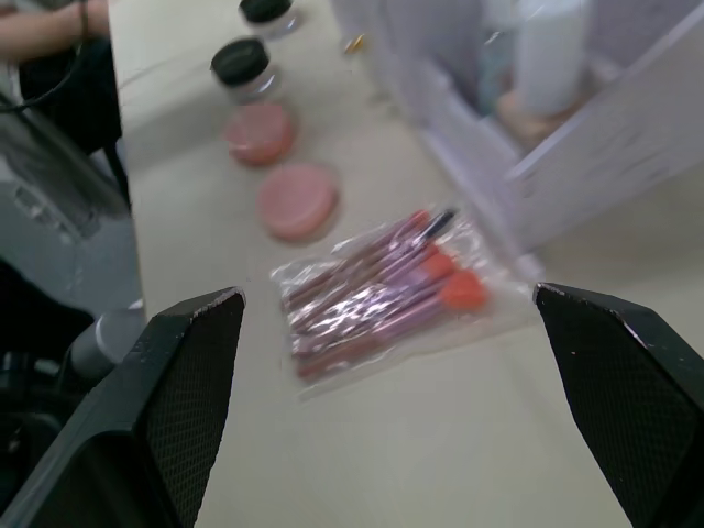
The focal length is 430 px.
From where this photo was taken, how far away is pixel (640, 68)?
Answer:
That's 160 millimetres.
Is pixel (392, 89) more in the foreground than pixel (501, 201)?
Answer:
No
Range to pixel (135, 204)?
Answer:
Roughly 352 millimetres.
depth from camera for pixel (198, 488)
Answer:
Looks like 71 millimetres.
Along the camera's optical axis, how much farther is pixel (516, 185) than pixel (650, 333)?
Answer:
Roughly 119 millimetres.
